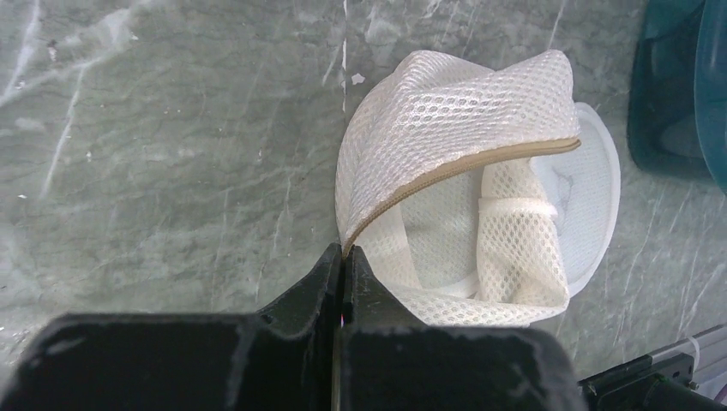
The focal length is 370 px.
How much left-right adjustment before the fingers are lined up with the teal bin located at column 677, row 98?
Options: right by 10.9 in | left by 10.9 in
right by 10.9 in
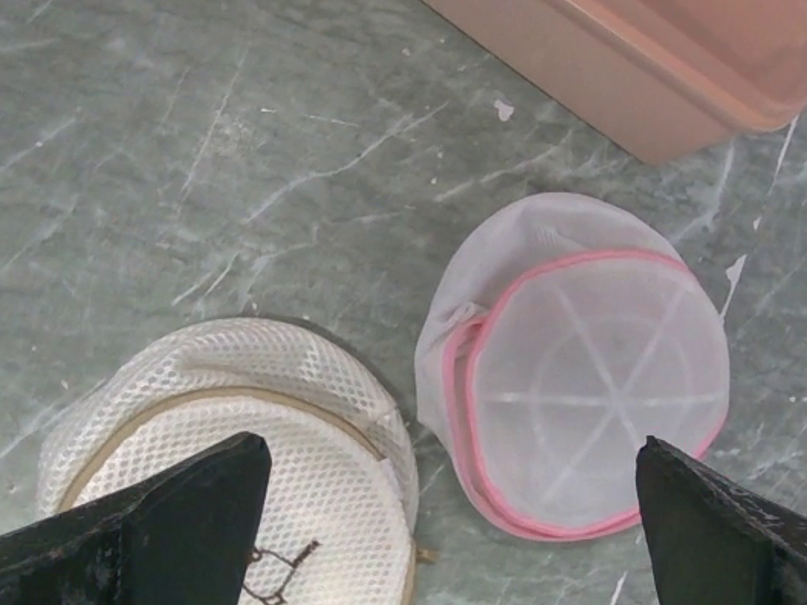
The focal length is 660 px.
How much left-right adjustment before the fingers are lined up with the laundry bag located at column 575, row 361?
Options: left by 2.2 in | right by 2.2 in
right by 2.2 in
